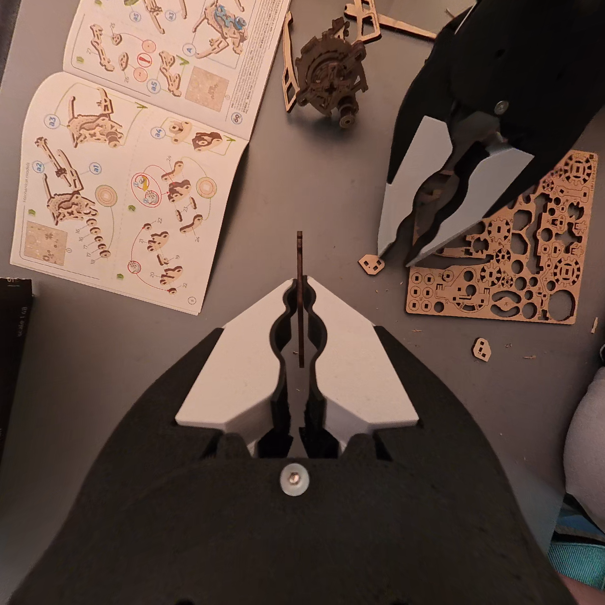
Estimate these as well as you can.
The camera sees the spot at pixel x=548, y=415 at a depth of 258 mm.
As the crow flies, the open instruction booklet at x=131, y=164 to the part-built dark wooden model at x=327, y=75 is 151 mm.
Seen from the camera, the part-built dark wooden model at x=327, y=75 lies at a depth of 170 mm.
The range from the camera to the open instruction booklet at x=131, y=164 is 184 mm.
From the camera's viewpoint, the farther of the spot at pixel x=442, y=149 and the spot at pixel x=333, y=215 is the spot at pixel x=333, y=215.
When the spot at pixel x=271, y=259 and the spot at pixel x=567, y=542 are compared by camera distance, the farther is the spot at pixel x=567, y=542.
The spot at pixel x=598, y=435 has a depth from the camera of 228 mm.
